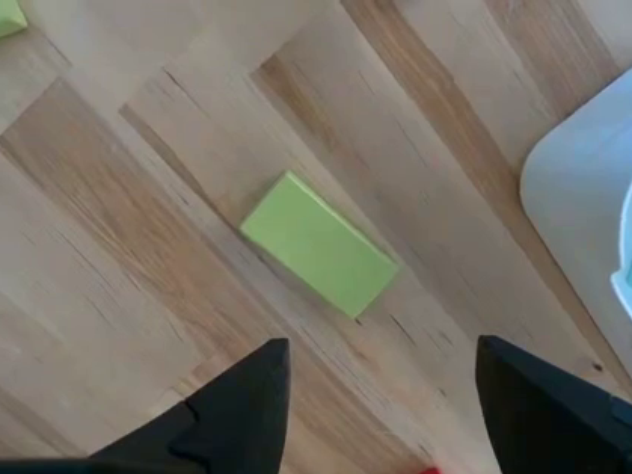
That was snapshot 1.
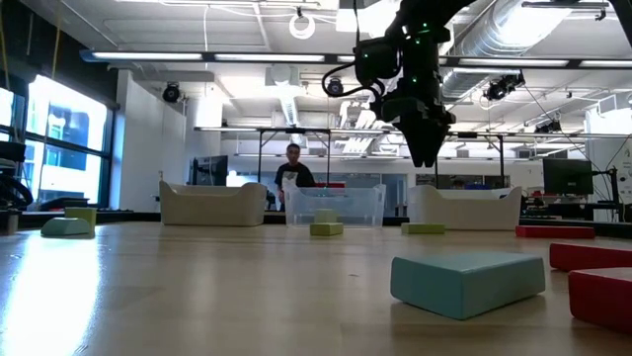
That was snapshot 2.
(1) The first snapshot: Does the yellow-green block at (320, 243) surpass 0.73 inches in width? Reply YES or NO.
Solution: YES
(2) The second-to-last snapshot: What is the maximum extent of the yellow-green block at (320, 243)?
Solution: about 2.4 inches
